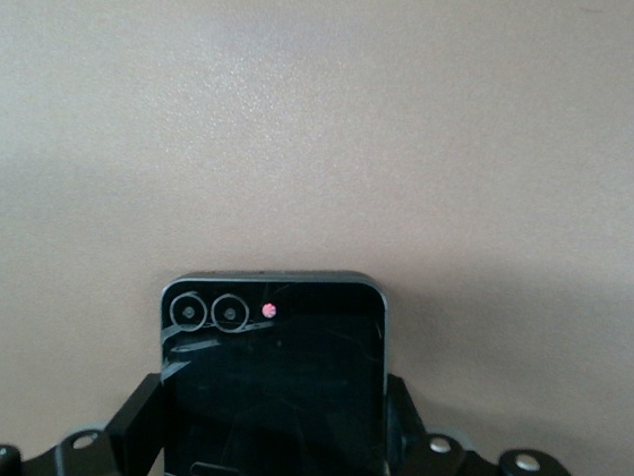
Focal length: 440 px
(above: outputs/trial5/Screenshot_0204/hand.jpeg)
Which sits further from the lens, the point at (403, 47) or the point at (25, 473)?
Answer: the point at (403, 47)
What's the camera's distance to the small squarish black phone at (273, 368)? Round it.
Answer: 14 centimetres
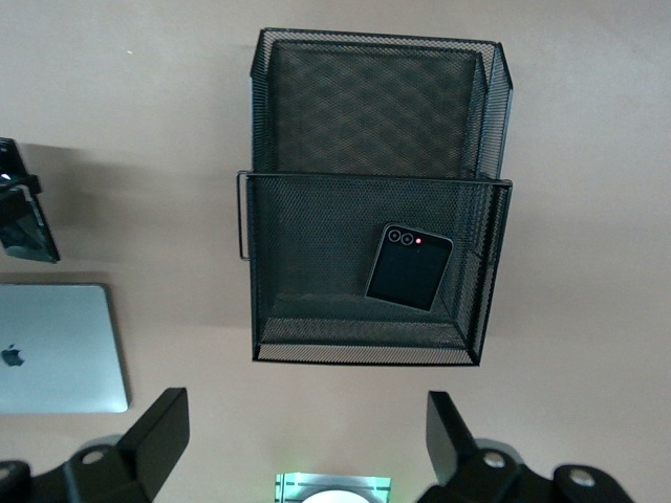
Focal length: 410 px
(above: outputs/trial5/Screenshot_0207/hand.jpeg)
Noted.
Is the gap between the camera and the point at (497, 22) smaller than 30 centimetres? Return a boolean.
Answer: false
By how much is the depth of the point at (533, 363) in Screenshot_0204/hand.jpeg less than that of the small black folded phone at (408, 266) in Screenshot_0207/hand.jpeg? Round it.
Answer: 26 centimetres
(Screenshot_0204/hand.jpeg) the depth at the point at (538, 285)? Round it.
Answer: 15 centimetres
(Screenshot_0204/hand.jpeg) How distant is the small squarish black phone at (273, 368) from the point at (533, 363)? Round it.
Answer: 9 centimetres
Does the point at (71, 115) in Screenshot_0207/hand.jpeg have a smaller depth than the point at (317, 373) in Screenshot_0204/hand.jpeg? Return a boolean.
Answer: false
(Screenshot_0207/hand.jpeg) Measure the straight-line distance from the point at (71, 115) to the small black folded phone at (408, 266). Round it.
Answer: 44 centimetres
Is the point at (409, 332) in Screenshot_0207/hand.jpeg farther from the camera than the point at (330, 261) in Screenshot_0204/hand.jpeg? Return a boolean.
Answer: true
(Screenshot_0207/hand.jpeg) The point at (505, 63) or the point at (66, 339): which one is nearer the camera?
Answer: the point at (505, 63)
